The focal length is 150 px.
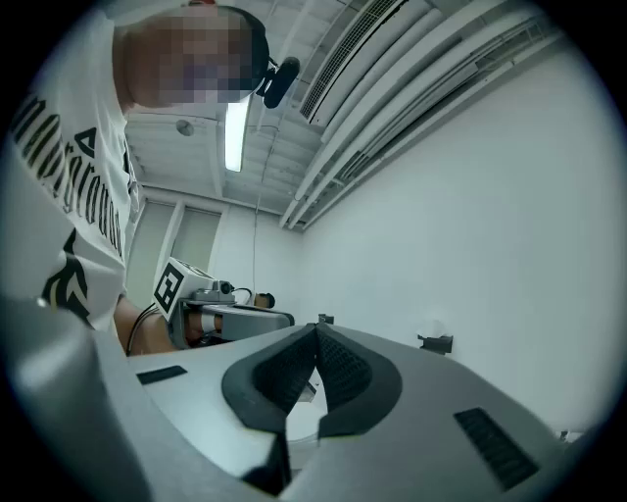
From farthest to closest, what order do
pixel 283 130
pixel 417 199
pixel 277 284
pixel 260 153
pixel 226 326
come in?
pixel 277 284 > pixel 260 153 > pixel 283 130 > pixel 417 199 > pixel 226 326

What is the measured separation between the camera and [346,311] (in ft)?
4.48

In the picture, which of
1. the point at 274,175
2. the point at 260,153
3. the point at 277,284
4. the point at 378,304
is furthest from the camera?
the point at 277,284

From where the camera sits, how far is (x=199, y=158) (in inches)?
62.12

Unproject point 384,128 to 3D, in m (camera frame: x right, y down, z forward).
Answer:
(0.582, -1.027, 0.968)

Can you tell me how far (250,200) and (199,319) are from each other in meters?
2.69

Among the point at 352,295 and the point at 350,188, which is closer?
the point at 352,295

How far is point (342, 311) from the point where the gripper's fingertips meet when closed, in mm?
1446

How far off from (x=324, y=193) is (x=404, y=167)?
1451mm

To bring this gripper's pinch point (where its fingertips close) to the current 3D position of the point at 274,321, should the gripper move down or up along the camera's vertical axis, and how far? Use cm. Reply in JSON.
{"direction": "down", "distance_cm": 2.5}

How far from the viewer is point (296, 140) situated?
144.1 centimetres

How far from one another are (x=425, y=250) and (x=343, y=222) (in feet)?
3.44

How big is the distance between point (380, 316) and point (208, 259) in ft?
8.35

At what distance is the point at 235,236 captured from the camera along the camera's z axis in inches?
93.24

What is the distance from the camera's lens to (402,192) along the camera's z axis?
3.362ft

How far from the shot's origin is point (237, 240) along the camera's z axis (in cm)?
236.6

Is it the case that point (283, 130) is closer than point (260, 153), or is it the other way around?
point (283, 130)

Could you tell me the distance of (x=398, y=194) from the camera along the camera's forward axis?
3.461 ft

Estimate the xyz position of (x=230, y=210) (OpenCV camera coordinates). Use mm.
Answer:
(-1548, -742, 2441)

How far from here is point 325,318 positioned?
1.55 metres

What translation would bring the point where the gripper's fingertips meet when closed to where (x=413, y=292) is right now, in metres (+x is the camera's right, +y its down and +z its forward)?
(0.627, 0.210, 0.706)

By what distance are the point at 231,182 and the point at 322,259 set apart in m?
1.93

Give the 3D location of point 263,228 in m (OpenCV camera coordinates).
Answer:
(-0.970, -0.407, 2.639)

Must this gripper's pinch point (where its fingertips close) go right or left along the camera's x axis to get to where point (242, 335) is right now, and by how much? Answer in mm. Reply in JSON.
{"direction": "left", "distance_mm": 74}

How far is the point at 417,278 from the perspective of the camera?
809 mm

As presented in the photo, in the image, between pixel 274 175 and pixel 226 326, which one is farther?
pixel 274 175

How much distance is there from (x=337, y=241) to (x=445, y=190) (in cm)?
121.6
